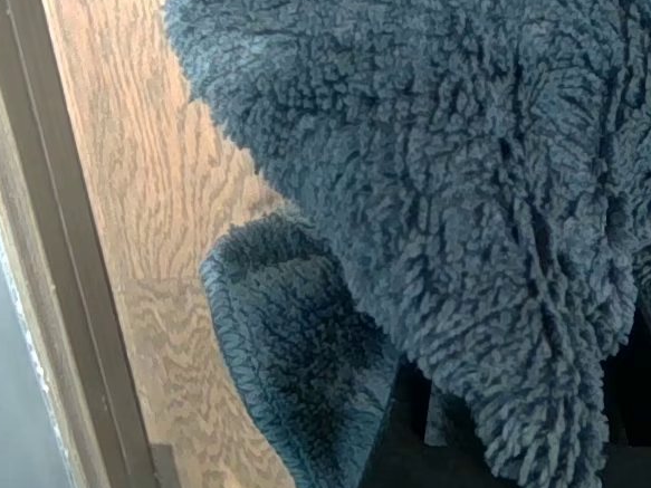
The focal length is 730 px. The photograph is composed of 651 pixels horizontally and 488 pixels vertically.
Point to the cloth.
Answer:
[478, 127]

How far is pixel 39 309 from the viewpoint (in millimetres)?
488

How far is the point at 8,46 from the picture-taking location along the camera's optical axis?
1.472 ft

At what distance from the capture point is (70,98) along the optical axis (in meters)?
0.50

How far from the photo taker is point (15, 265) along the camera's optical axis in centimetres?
47.2

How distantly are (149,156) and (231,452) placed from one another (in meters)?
0.24

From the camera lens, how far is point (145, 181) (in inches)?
20.25

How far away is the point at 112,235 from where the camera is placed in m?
0.54

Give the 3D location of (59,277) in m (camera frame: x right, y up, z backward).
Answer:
(-0.163, -0.021, -0.496)

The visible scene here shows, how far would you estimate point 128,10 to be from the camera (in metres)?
0.47

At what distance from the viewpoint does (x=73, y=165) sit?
1.673 feet

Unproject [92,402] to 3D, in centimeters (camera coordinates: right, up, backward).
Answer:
(-15.5, -10.8, -52.9)

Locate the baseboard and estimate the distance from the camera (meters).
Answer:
(42,219), 0.479 meters
